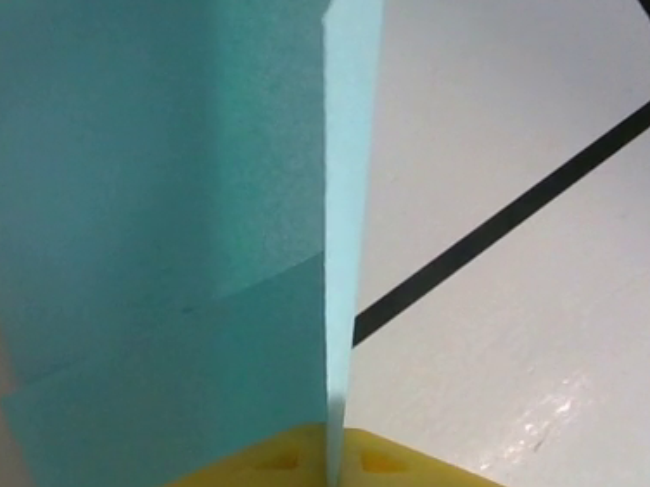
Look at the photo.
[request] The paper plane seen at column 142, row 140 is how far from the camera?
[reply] 104 millimeters.
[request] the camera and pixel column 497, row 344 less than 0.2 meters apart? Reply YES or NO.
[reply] YES.
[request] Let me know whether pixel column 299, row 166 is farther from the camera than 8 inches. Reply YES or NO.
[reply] NO.
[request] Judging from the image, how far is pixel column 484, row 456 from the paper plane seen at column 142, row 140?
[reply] 77 millimeters.
